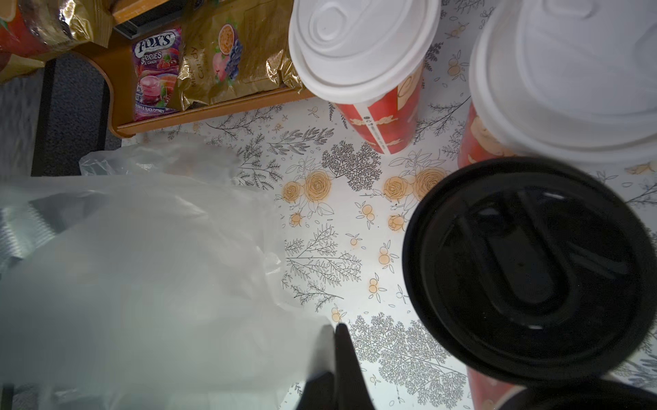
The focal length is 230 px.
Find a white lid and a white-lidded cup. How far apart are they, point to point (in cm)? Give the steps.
White lid: at (359, 43), depth: about 12.4 cm
White-lidded cup: at (564, 57), depth: about 9.0 cm
Difference in the image plane: about 8.1 cm
Depth difference = 12.4 - 9.0 = 3.4 cm
Distance = sqrt(difference in the image plane^2 + depth difference^2) = sqrt(8.1^2 + 3.4^2) = 8.8 cm
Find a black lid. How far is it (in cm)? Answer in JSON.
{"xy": [530, 265], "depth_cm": 8.5}
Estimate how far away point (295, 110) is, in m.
0.345
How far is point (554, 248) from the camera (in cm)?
8.3
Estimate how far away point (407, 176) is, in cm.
28.0
